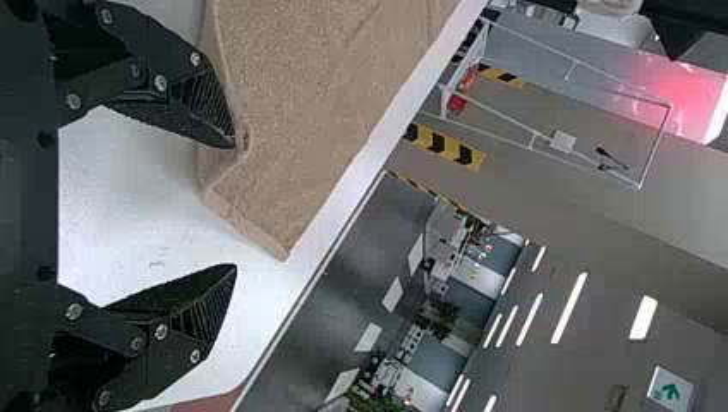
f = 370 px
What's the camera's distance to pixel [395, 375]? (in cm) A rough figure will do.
894 centimeters, roughly.

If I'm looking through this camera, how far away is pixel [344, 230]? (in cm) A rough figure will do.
The camera is 320 centimeters from pixel [344, 230].

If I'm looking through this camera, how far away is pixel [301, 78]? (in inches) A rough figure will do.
It's 13 inches away.

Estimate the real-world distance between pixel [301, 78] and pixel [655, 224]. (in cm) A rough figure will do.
It's about 229 centimeters.

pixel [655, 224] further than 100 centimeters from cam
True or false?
True.

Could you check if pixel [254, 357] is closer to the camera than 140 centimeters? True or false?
True.

